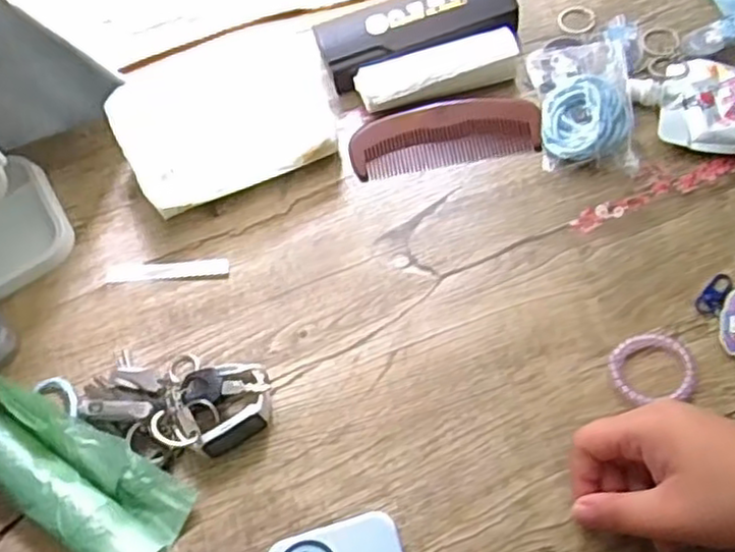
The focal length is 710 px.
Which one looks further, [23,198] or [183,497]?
[23,198]

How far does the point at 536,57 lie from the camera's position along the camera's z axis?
0.566 m

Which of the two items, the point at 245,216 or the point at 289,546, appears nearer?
the point at 289,546

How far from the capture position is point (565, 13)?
1.940 ft

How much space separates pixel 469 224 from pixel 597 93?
5.35 inches

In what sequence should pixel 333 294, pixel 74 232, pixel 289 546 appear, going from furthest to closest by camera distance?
pixel 74 232 → pixel 333 294 → pixel 289 546

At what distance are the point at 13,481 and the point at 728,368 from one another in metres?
0.449

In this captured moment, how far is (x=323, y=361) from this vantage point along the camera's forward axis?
0.483m

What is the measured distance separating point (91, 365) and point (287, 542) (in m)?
0.187

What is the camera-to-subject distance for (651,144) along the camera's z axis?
1.692ft

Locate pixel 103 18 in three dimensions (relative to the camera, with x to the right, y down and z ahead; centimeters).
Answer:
(-30.4, -29.9, 84.9)

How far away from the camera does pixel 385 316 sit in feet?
1.610

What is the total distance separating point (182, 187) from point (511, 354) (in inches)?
10.23

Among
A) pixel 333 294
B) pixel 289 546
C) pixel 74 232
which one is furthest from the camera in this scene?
pixel 74 232

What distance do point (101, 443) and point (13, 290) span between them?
0.497 feet

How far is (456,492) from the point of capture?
430 millimetres

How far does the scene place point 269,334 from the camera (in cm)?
49.6

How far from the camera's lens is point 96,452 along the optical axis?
1.488 feet

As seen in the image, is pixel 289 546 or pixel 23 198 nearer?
pixel 289 546

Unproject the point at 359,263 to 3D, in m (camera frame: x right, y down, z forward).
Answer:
(-0.004, -0.009, 0.512)

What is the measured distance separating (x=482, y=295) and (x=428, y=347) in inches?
2.06

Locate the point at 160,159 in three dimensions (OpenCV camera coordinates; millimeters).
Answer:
(-146, -83, 519)

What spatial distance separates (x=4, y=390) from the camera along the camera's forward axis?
0.468m
